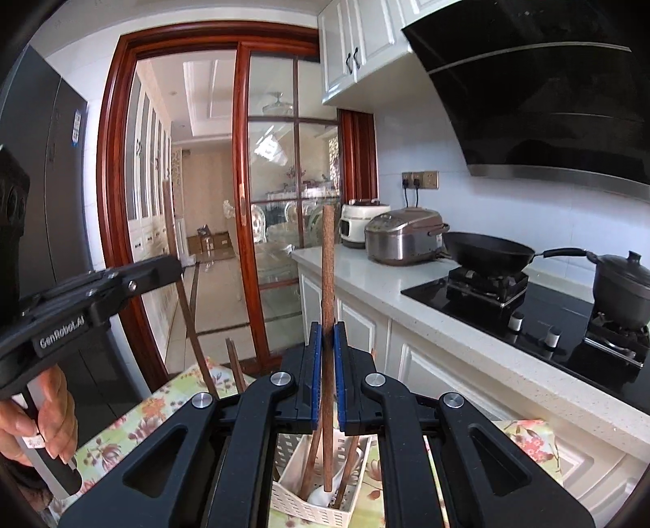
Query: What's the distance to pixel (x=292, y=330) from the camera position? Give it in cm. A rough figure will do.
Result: 163
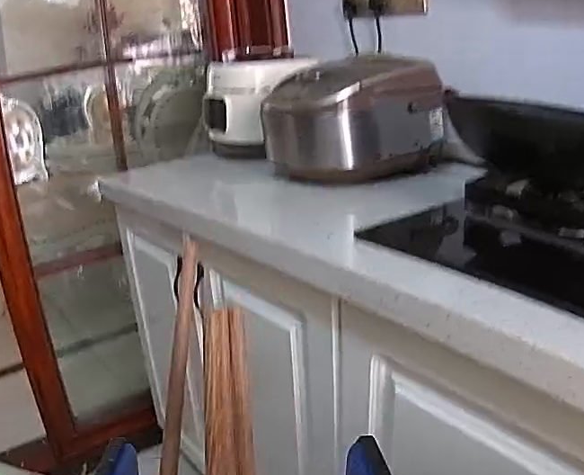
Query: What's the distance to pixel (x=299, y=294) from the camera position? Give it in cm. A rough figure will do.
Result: 72
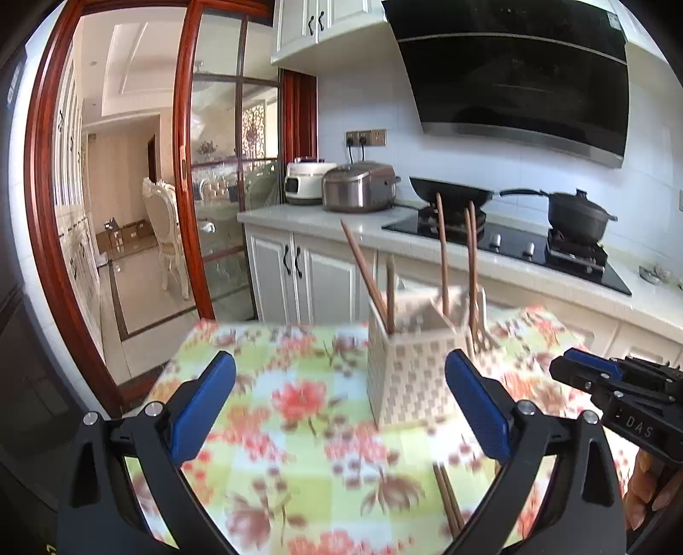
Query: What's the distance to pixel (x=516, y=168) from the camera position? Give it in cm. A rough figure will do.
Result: 85
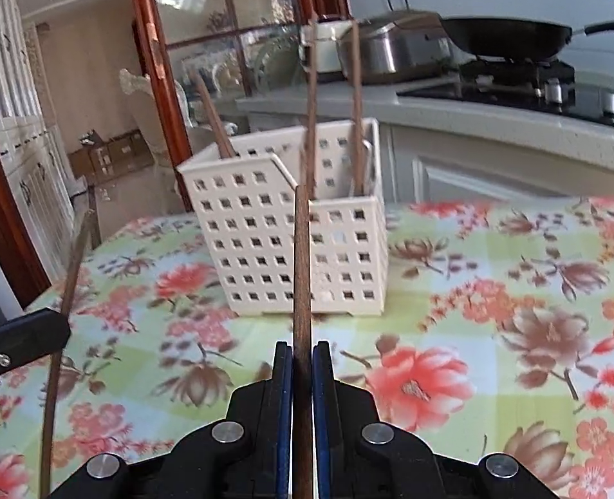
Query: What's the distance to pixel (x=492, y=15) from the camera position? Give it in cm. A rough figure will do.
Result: 95
